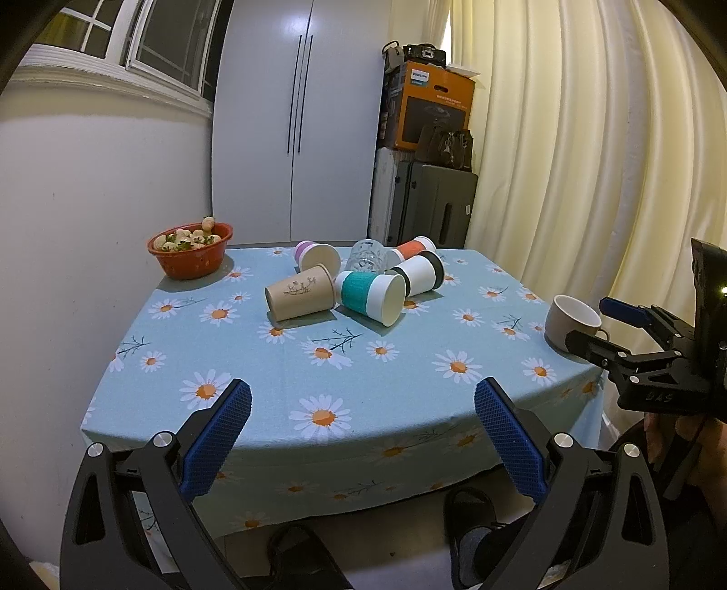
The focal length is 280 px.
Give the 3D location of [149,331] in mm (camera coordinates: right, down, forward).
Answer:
(-317, 42, 324)

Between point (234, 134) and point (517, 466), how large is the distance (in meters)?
1.801

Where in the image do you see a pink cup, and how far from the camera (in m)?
[316,255], 0.472 m

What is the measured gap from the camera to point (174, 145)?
0.860m

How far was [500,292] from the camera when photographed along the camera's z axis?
556mm

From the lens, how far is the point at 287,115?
1.321 m

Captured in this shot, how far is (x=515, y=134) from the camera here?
1.010 m

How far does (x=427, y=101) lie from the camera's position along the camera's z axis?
3.958ft

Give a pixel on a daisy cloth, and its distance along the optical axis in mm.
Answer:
(318, 390), 291 mm

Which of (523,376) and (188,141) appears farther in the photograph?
(188,141)

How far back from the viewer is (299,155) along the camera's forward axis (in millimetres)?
1473

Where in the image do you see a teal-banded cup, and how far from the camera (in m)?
[374, 297], 0.379 m

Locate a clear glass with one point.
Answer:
[367,255]

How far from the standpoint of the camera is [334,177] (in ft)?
5.244

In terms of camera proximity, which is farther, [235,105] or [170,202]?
[235,105]

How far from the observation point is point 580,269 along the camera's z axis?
0.797 m

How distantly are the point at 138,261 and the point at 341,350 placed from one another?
0.829 meters

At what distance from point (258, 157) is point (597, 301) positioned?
180.6 centimetres

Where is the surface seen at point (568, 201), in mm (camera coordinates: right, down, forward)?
(790, -396, 829)

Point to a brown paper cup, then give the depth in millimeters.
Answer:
(300, 293), 375 millimeters

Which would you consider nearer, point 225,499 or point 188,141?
point 225,499

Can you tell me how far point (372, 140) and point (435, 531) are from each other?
186.1cm

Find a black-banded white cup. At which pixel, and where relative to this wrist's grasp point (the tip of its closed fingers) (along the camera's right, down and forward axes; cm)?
(418, 273), offset (9.1, -8.5, 33.4)
